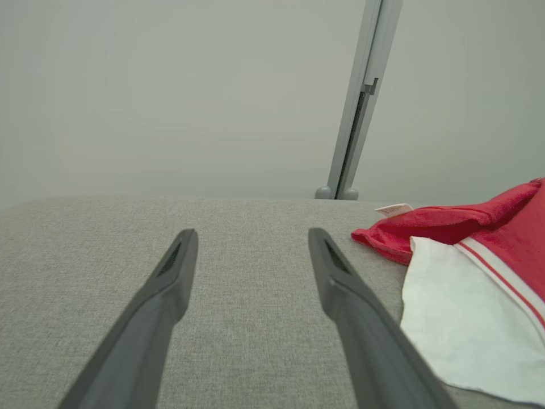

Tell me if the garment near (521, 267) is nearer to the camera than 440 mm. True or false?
True
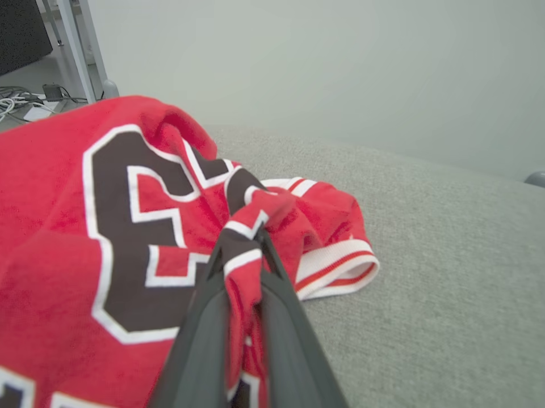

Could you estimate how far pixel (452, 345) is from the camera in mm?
132
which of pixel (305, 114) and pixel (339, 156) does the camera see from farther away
pixel (305, 114)
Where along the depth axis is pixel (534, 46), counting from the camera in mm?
435
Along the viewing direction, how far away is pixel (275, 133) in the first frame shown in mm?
672
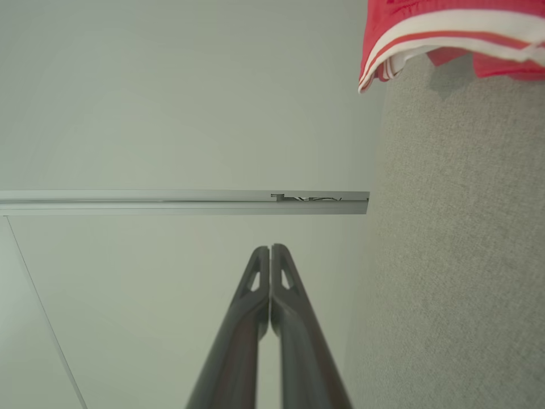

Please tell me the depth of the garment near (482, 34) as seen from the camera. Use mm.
124
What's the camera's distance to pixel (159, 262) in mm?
816
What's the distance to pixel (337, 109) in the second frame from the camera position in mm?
585
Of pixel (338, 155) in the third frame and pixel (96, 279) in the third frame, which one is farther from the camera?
pixel (96, 279) in the third frame
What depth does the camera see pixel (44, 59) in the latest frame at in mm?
633
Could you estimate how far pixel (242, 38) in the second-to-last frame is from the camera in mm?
552
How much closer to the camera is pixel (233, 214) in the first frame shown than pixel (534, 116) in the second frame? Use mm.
146
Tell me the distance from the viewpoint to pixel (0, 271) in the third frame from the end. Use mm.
230
